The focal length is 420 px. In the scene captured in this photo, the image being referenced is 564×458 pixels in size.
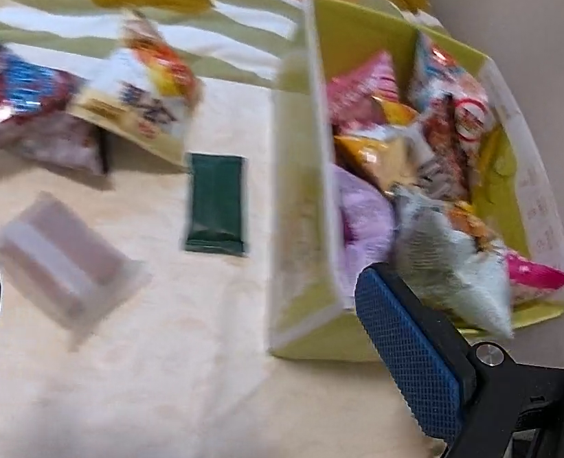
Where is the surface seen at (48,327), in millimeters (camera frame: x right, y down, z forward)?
(-164, 80, 270)

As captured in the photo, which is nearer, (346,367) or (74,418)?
(74,418)

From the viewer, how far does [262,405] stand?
0.314 meters

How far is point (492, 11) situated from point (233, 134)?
1.110 metres

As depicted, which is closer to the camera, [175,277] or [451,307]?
[451,307]

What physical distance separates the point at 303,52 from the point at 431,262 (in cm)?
20.7

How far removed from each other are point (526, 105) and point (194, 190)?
39.32 inches

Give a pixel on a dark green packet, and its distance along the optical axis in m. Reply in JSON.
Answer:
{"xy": [216, 202], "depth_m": 0.364}

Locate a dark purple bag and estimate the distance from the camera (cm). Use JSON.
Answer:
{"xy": [33, 112], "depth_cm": 26.2}

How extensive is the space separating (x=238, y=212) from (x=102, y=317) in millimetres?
146

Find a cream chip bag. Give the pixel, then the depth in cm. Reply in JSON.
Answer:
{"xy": [143, 98], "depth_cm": 30.9}

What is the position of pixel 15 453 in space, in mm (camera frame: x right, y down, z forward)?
(-167, 170, 222)

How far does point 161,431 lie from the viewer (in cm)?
27.5

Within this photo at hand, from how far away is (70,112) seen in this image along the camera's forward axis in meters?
0.273

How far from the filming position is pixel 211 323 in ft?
1.068

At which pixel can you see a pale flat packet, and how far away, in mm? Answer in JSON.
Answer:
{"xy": [71, 266], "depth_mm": 263}

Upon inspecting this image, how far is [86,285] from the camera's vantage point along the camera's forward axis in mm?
265

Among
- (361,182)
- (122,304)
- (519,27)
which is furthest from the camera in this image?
(519,27)

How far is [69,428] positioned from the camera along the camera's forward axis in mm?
247

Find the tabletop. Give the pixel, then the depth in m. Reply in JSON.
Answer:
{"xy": [126, 383], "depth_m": 0.279}

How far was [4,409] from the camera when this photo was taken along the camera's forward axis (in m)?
0.231

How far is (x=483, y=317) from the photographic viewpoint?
251 millimetres
